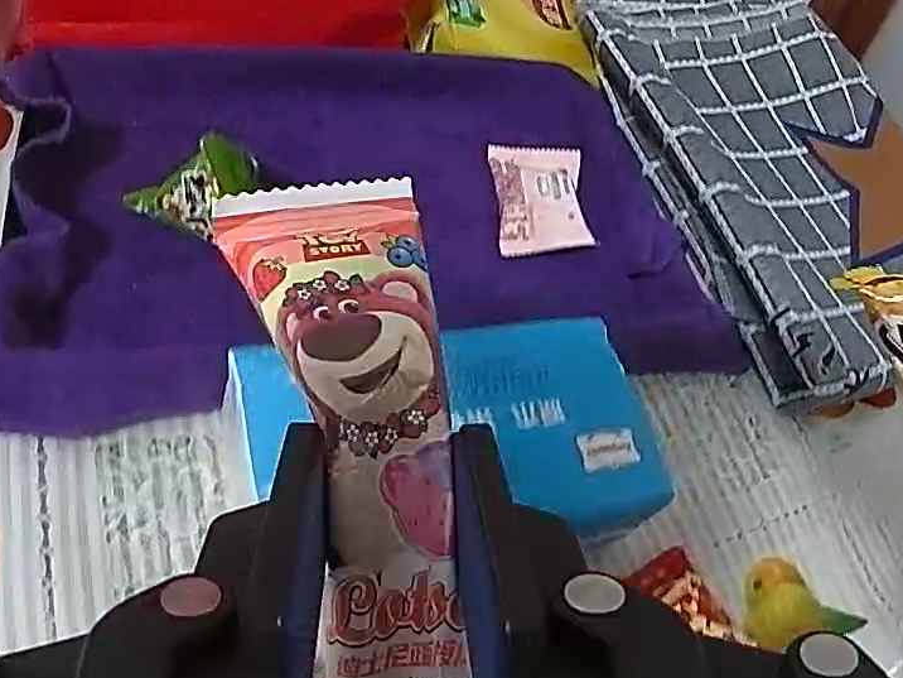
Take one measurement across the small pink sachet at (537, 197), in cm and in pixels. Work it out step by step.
True size ≈ 4.5 cm
Endpoints: (499, 202), (578, 192)
Size in the image = √((578 - 499)² + (202 - 192)²) = 80 px
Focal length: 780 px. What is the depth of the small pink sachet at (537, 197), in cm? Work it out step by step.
Depth = focal length · true size / size in the image = 780 · 4.5 / 80 = 43.9 cm
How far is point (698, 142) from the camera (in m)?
0.423
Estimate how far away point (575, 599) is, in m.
0.073
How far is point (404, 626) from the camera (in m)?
0.102
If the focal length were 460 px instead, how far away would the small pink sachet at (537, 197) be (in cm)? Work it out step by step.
Depth = focal length · true size / size in the image = 460 · 4.5 / 80 = 25.9 cm
